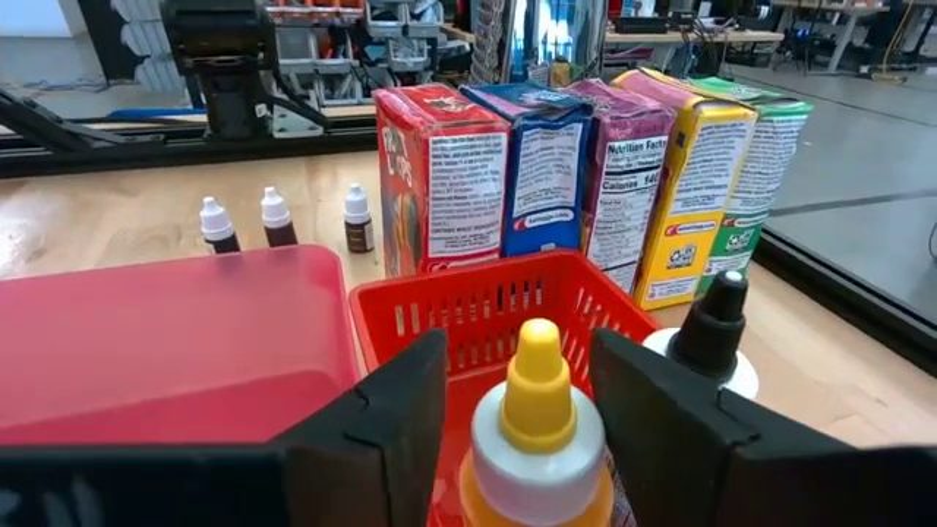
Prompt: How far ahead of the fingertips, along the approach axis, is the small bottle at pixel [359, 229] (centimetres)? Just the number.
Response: 21.7

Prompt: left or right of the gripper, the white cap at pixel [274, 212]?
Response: left

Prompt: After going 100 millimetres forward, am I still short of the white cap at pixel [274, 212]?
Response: yes

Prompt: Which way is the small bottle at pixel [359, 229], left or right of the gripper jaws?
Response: left

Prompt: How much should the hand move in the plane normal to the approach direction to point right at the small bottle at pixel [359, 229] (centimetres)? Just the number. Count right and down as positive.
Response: (-8.8, 3.5)

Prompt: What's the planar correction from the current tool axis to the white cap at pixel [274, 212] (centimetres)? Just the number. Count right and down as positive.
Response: (-14.0, 2.0)

